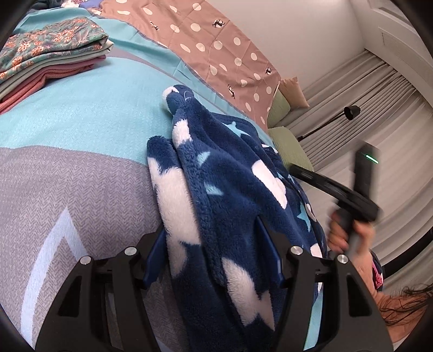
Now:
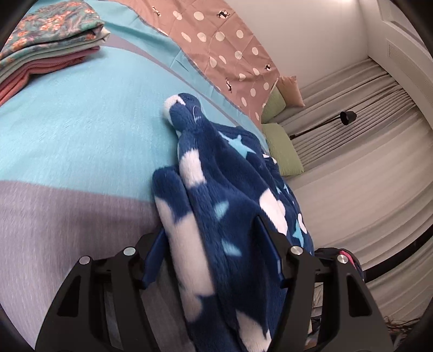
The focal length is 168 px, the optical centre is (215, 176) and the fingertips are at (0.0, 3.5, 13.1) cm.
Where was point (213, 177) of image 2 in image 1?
[200, 139]
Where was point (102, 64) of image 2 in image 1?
[109, 70]
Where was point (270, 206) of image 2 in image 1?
[264, 175]
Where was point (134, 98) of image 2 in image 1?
[137, 93]
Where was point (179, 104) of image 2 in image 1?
[174, 92]
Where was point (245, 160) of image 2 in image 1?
[238, 137]
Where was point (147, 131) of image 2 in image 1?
[147, 116]
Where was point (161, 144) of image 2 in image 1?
[160, 126]
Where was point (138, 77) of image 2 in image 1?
[141, 78]
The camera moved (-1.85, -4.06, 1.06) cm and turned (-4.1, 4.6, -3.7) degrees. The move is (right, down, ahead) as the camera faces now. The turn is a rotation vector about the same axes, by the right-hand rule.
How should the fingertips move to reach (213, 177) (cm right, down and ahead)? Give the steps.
Match in image 1: (200, 139)
Lens distortion: small
Corrected for the turn = (200, 139) rotated by (4.1, -4.6, 3.7) degrees = (189, 124)
Parallax in y = 124 - 177 = -53 px
Pixels from centre = 124 - 176 = -52 px
Depth = (focal length · move down - pixels from centre · move ahead) / parallax = (168 · (-4.06) - (-52) · 1.06) / (-53) = (-682.08 - (-55.12)) / (-53) = -626.96 / (-53) = 11.8 cm
Right of the camera = (x - centre x) · depth / focal length = (213 - 215) · 11.8 / 168 = -0.1 cm
Down from the camera = (y - centre y) · depth / focal length = (177 - 176) · 11.8 / 168 = 0.1 cm
Offset = (right, down, depth) - fingertips = (-0.1, 0.1, 11.8) - (0.0, 3.5, 13.1) = (-0.1, -3.4, -1.3) cm
Is that point where the fingertips would close? no
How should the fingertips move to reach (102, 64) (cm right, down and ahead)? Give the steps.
Match in image 1: (109, 70)
Lens distortion: too large to triangulate
Depth ≈ 13.9 cm
Right of the camera ≈ -14.1 cm
Down from the camera ≈ -14.1 cm
Offset = (right, down, depth) - fingertips = (-14.1, -14.1, 13.9) - (0.0, 3.5, 13.1) = (-14.1, -17.6, 0.8) cm
Is that point where the fingertips would close? no
